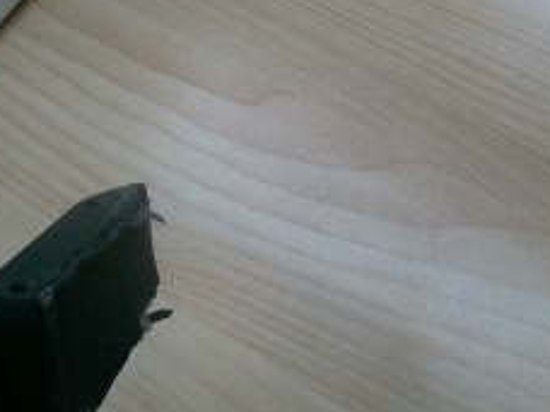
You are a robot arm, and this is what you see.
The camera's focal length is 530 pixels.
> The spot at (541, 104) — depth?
Somewhere near 0.186m.
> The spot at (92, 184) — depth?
Somewhere near 0.189m.
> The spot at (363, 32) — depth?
Somewhere near 0.201m.
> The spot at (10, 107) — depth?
Somewhere near 0.200m.
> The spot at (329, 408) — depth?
Somewhere near 0.161m.
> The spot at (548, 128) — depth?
Somewhere near 0.184m.
